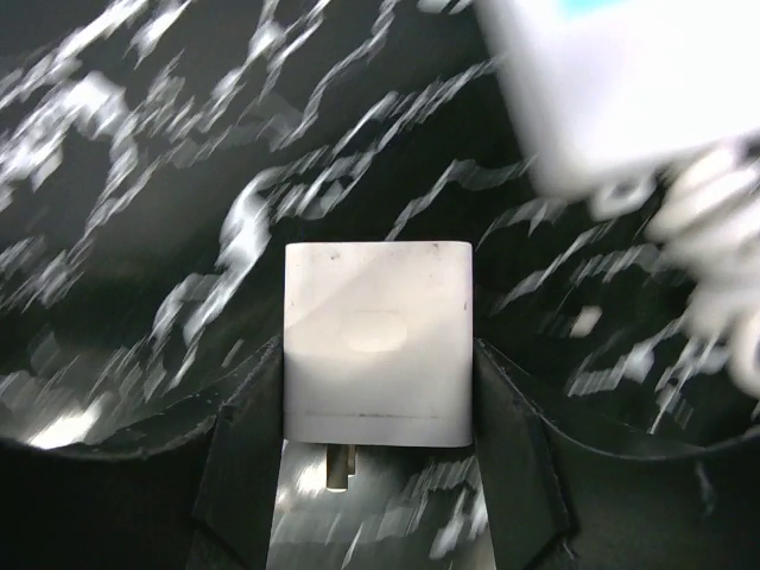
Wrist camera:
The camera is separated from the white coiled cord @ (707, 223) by thirteen centimetres.
